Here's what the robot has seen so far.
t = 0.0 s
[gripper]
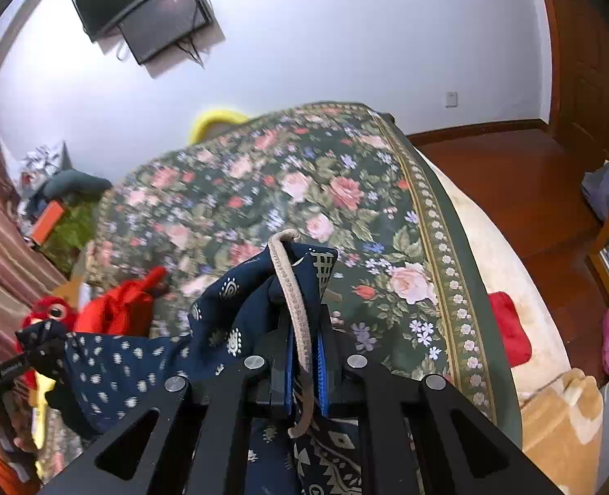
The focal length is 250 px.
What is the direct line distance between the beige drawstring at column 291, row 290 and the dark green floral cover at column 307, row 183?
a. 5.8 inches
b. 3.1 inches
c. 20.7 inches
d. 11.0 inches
d. 11.0 inches
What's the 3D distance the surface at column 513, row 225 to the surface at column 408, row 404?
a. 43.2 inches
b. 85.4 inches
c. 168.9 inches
a. 43.2 inches
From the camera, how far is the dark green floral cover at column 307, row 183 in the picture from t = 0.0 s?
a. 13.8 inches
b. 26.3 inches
a. 13.8 inches
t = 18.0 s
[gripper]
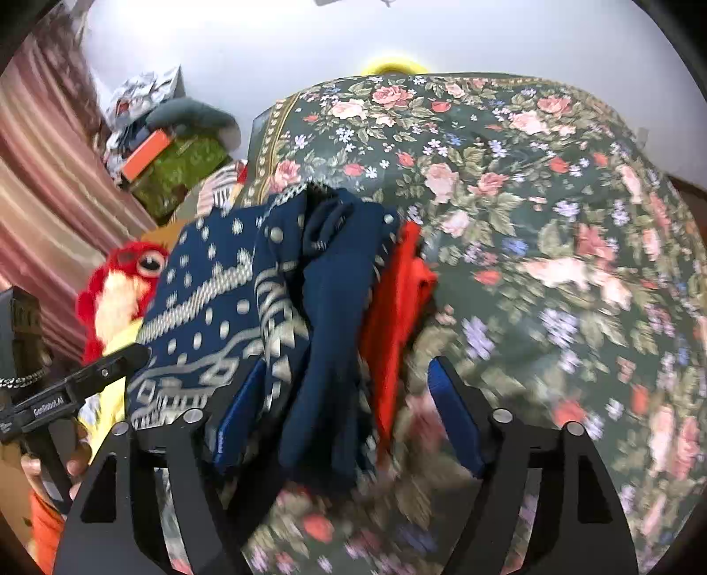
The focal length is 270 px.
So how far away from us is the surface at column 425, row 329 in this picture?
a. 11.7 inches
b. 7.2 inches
b. 7.2 inches
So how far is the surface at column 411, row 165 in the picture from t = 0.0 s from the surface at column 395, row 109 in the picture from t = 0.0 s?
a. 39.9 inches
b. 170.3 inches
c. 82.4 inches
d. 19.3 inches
a. 39.9 inches
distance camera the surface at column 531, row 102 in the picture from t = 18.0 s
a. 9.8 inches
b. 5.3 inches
a. 9.8 inches
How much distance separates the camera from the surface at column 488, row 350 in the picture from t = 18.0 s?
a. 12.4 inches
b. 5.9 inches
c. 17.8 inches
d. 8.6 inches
b. 5.9 inches
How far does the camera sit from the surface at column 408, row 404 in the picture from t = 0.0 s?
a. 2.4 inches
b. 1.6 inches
a. 2.4 inches
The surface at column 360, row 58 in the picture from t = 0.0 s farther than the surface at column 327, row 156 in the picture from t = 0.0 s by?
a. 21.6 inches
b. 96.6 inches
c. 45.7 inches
a. 21.6 inches
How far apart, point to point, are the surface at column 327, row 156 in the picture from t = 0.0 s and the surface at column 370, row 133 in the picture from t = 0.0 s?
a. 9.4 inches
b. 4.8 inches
b. 4.8 inches
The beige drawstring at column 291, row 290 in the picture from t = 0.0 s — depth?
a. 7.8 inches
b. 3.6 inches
b. 3.6 inches
